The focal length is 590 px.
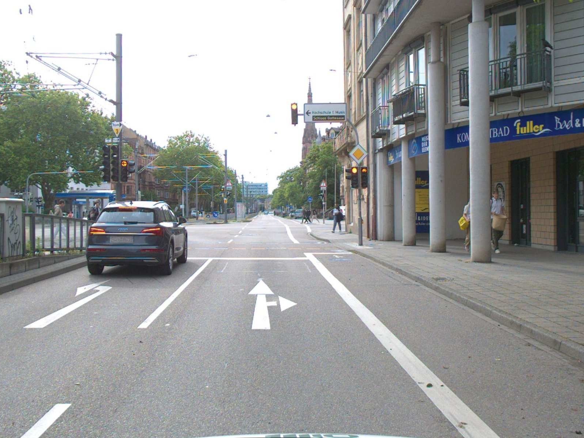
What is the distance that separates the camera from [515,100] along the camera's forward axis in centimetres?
1683

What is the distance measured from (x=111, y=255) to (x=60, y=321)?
4.75 m

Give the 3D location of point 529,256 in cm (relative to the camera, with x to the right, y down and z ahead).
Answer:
(657, 98, 1648)

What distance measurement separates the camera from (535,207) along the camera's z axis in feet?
65.6

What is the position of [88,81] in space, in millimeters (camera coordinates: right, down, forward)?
(-8136, -5252, 23391)

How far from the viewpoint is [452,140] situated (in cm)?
1910

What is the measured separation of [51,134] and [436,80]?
7088 centimetres

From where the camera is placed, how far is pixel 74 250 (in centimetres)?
1612

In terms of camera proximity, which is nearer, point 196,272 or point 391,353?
point 391,353

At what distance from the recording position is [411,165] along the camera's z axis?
22.5 meters

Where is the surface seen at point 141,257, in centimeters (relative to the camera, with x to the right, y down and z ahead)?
(-326, 80, 1275)

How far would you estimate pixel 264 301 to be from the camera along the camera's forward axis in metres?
9.85

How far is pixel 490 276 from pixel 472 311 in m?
3.47

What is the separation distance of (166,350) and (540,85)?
13135mm

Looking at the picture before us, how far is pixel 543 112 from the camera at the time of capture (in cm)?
1641

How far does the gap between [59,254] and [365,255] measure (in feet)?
29.9

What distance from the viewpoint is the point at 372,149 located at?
1060 inches

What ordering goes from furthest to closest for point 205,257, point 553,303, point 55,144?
point 55,144, point 205,257, point 553,303

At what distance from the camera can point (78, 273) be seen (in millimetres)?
13582

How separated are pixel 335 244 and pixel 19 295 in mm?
16014

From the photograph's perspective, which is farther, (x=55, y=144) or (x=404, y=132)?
(x=55, y=144)

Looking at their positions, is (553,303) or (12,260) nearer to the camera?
(553,303)

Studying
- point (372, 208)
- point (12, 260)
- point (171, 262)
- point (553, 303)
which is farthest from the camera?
point (372, 208)
